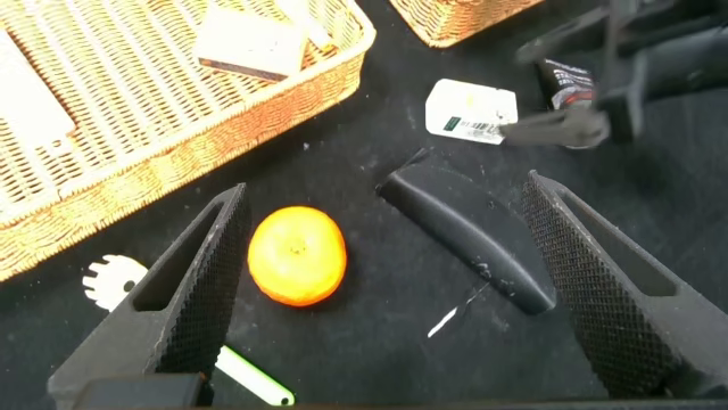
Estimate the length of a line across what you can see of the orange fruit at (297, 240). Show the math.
Actual size ~ 7.2 cm
Edges: (297, 206), (297, 305)
Size in pixels = 305 - 206 = 99 px
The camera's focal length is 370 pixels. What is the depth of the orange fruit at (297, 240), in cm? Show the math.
Depth = focal length * actual size / size in pixels = 370 * 7.2 / 99 = 26.9 cm
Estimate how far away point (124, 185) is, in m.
0.26
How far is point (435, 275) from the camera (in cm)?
32.5
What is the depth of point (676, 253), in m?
0.38
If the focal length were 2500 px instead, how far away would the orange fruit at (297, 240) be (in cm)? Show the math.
Depth = focal length * actual size / size in pixels = 2500 * 7.2 / 99 = 181.8 cm
